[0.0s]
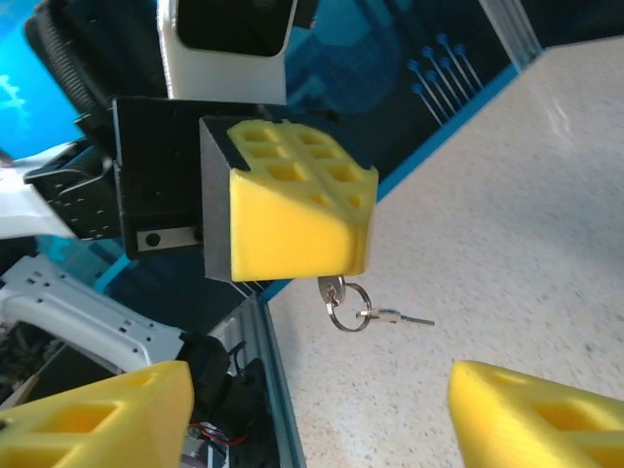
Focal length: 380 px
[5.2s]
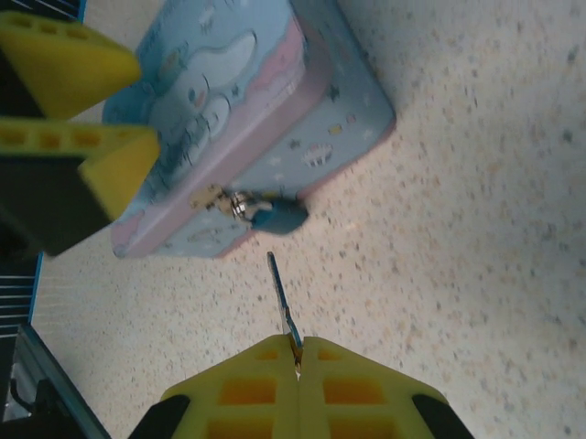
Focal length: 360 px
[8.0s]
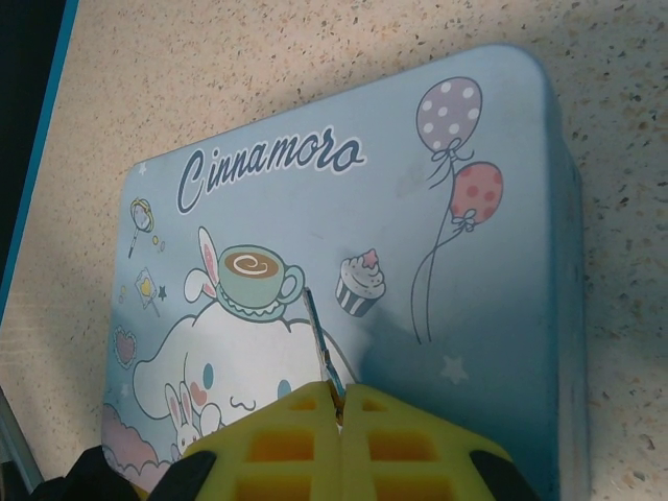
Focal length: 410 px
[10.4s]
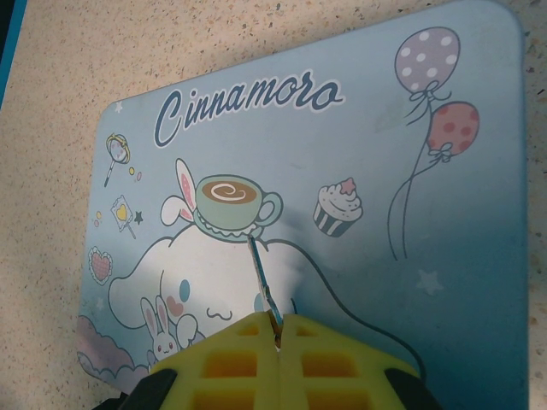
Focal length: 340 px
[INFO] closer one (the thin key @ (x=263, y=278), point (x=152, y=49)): the thin key @ (x=263, y=278)
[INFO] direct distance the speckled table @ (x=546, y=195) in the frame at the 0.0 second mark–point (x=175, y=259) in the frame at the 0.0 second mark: 63.2 cm
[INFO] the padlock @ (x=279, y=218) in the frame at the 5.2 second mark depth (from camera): 20.3 cm
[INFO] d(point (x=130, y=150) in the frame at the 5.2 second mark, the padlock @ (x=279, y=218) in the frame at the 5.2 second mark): 8.6 cm
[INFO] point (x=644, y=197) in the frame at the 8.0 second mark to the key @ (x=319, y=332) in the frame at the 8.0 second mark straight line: 11.1 cm
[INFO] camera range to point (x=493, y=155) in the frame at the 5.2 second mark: 15.0 cm
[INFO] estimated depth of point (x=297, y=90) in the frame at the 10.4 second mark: 10.6 cm
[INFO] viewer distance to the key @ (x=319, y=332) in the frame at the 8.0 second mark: 10.5 cm
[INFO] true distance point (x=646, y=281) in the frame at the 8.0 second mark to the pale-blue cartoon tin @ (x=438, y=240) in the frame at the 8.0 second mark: 8.4 cm
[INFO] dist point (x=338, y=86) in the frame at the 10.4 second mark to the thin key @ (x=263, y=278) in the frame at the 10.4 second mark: 6.2 cm
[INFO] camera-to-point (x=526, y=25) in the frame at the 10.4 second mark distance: 13.6 cm
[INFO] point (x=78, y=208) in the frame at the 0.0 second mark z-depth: 24.9 cm
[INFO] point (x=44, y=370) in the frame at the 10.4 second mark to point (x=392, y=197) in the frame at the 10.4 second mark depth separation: 23.0 cm
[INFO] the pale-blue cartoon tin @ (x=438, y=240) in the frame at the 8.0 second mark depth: 8.9 cm
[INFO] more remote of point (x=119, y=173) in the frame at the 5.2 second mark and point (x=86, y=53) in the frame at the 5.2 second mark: point (x=86, y=53) in the frame at the 5.2 second mark
